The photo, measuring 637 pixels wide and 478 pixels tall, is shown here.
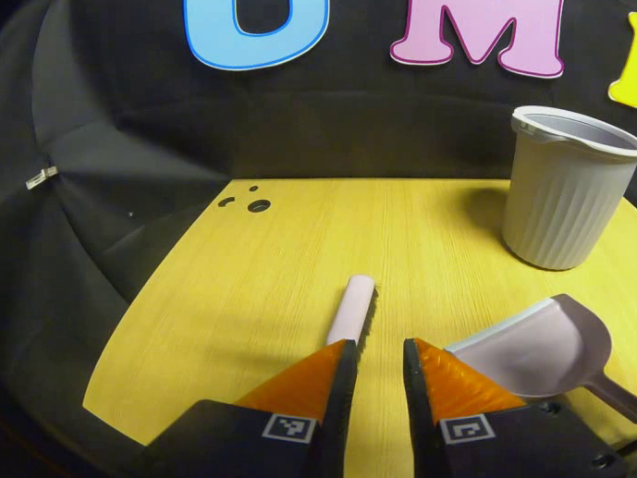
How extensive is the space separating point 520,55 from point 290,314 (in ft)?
2.00

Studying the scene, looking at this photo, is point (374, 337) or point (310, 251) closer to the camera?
point (374, 337)

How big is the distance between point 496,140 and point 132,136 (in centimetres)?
79.6

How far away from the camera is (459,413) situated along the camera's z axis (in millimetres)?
78

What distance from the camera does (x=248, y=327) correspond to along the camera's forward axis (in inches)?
14.83

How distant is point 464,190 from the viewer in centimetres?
59.5

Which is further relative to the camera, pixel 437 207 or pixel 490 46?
pixel 437 207

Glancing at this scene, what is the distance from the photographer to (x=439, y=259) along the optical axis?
17.39 inches

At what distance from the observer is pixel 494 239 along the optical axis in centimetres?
46.0

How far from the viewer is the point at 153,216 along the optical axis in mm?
693

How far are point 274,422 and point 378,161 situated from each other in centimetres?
58.0

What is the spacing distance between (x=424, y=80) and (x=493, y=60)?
5.42 inches

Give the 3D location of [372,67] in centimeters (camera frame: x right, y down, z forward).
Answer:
(7.9, -33.7, 42.6)

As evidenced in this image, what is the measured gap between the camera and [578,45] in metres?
0.26

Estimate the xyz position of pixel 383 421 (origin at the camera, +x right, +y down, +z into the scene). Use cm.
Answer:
(5.5, 22.4, 25.7)

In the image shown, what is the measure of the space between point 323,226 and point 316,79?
308 millimetres

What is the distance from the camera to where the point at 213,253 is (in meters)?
0.51

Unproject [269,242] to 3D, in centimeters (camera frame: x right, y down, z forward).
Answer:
(-8.7, 0.8, 51.6)

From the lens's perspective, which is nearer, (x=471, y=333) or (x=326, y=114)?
(x=471, y=333)

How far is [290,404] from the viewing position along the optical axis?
9.7 cm

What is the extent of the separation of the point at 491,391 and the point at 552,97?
604 millimetres
